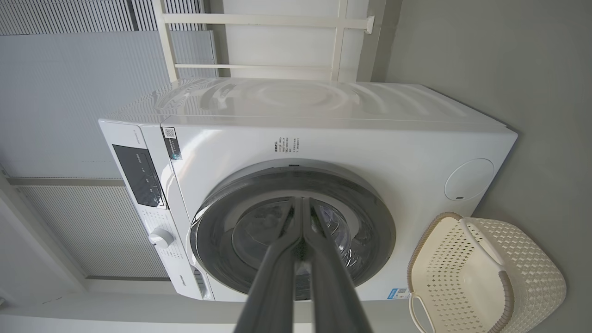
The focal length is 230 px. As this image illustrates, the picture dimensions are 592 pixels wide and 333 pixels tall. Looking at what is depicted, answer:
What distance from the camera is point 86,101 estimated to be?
1.109m

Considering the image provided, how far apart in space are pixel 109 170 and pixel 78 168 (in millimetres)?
188

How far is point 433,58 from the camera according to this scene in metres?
0.697

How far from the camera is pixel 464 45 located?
56.3cm

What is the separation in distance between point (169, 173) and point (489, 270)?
0.709 m

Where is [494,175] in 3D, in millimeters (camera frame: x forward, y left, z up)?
(453, -399, -17)

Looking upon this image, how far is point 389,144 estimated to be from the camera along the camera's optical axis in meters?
0.413

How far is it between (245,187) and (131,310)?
181.5 centimetres

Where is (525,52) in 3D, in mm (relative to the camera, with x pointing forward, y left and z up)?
(403, -424, 215)

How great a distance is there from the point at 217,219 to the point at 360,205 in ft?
0.935

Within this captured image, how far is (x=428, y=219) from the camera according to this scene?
517mm

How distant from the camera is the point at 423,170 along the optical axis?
1.457ft

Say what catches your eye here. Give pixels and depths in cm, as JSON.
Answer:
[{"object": "cream basket", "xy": [462, 282], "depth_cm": 54.5}, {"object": "white washing machine", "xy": [324, 138], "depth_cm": 40.5}]

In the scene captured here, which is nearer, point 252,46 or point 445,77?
point 445,77

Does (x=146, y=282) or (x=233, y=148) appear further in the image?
(x=146, y=282)

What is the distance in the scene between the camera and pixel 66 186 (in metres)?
1.325

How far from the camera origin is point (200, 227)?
0.450m

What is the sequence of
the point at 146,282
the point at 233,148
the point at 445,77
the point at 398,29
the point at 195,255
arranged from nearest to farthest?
the point at 233,148
the point at 195,255
the point at 445,77
the point at 398,29
the point at 146,282
